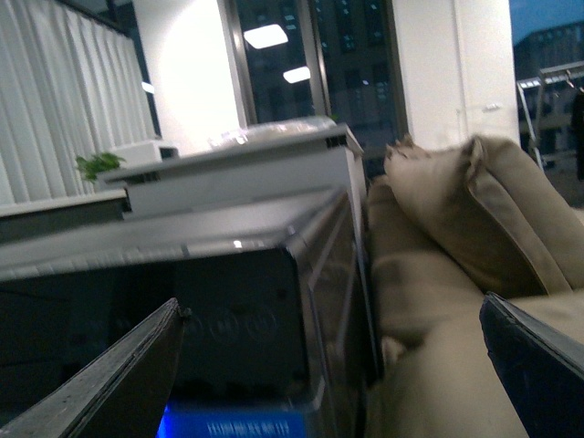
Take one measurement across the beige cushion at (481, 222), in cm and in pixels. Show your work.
True size ~ 17.5 cm
Endpoints: (449, 255), (538, 166)
Size in the image = sqrt((538 - 449)**2 + (255 - 166)**2) = 126 px
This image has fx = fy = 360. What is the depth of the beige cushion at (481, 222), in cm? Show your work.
Distance from the camera = focal length * true size / size in the image = 360 * 17.5 / 126 = 50.0 cm
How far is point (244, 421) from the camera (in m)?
0.240
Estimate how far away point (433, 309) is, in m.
0.453
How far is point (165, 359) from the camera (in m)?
0.087
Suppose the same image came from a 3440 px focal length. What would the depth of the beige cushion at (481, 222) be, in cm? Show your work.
Distance from the camera = focal length * true size / size in the image = 3440 * 17.5 / 126 = 477.8 cm
